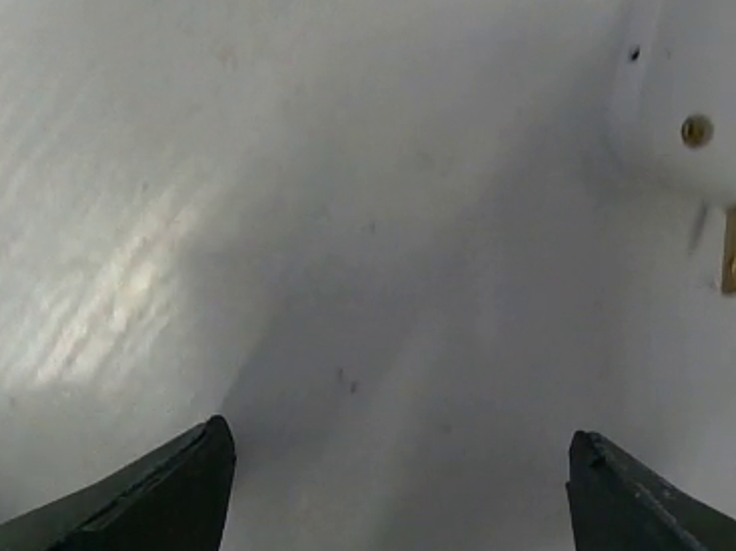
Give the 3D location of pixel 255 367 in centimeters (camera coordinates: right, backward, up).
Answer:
(-2.1, -15.1, -1.8)

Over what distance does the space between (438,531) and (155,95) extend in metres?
0.099

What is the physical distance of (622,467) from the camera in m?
0.115

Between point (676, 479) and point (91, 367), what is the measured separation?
119 mm

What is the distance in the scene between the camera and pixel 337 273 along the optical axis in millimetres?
150

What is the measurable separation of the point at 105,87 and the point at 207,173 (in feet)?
0.074

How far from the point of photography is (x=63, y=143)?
5.75 inches

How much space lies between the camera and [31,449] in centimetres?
15.2

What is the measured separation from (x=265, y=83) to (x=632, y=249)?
75mm

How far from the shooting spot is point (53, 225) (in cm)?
14.8

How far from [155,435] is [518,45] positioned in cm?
10.0

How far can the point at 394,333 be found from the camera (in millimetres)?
151

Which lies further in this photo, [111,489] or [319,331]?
[319,331]

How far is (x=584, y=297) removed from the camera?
15.1 cm

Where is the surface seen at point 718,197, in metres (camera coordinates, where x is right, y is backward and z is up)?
(0.064, -0.140, 0.014)

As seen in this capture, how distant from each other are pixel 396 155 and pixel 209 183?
0.034m

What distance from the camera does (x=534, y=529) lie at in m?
0.156

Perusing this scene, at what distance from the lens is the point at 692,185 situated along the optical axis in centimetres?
14.0

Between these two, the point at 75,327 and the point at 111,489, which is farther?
the point at 75,327

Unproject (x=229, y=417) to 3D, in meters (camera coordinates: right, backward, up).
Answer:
(-0.027, -0.152, -0.028)

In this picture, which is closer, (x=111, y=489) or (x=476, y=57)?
(x=111, y=489)
